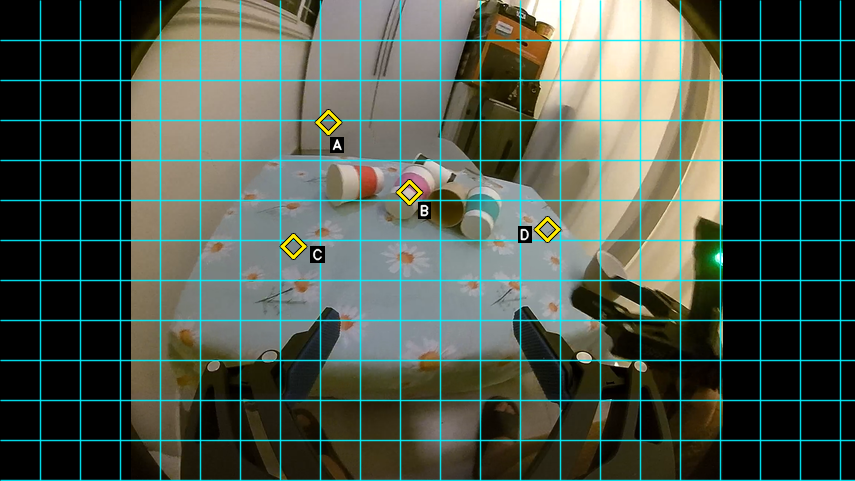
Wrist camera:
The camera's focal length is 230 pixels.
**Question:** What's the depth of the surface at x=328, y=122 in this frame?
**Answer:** roughly 50.7 inches

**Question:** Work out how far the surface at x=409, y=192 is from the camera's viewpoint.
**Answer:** roughly 14.3 inches

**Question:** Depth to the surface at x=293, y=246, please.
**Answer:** roughly 11.3 inches

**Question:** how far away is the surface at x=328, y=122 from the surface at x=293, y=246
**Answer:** roughly 55.3 inches

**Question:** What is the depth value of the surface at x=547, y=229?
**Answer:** roughly 19.9 inches

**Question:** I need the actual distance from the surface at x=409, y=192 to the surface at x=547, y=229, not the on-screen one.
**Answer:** roughly 13.9 inches

